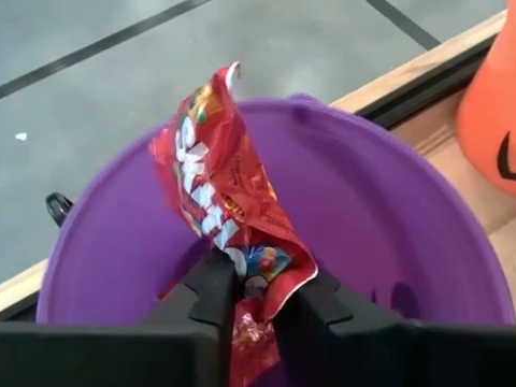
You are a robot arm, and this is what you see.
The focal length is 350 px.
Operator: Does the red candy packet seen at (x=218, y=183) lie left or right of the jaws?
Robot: Left, no doubt.
